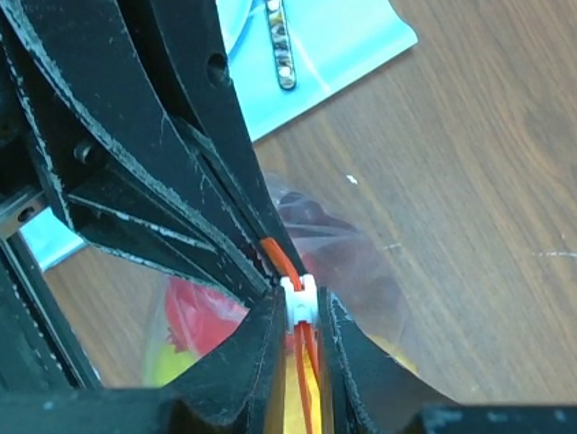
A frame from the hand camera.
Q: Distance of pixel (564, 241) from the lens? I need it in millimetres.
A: 379 mm
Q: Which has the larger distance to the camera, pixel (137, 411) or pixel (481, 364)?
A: Pixel (481, 364)
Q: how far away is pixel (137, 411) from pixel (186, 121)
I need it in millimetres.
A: 114 mm
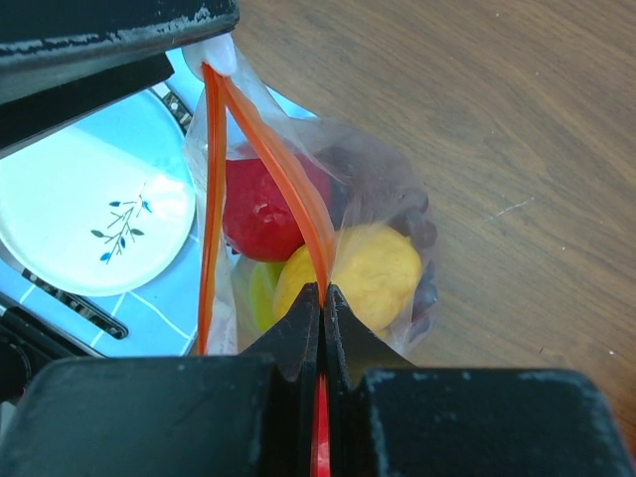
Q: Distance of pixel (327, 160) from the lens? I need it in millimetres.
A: 320 mm
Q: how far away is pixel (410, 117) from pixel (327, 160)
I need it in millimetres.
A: 84 mm
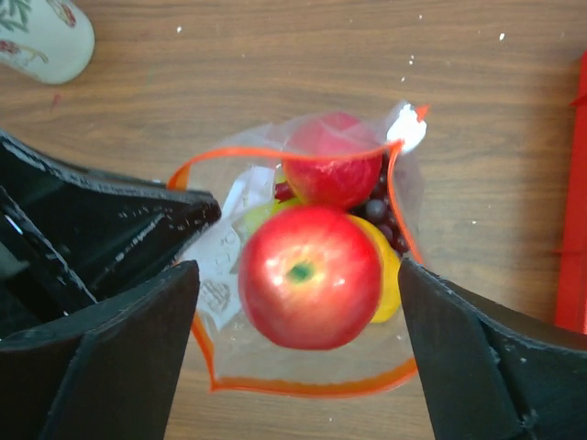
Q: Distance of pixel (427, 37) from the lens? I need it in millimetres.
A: 381 mm
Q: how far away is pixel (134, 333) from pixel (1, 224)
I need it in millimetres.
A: 56 mm
